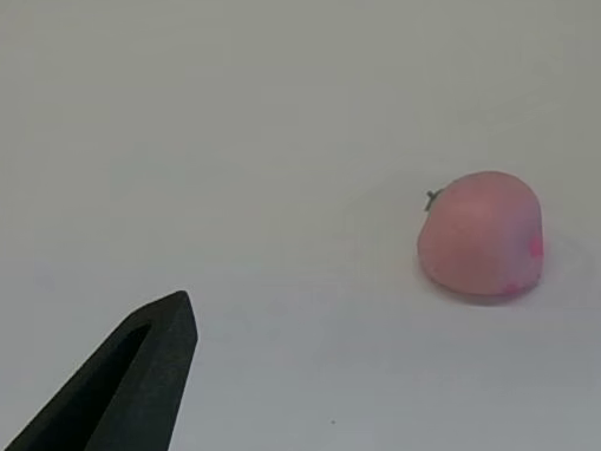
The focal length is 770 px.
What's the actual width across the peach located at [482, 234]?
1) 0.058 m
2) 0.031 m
1

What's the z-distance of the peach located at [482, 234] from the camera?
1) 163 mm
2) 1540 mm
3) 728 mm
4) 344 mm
4

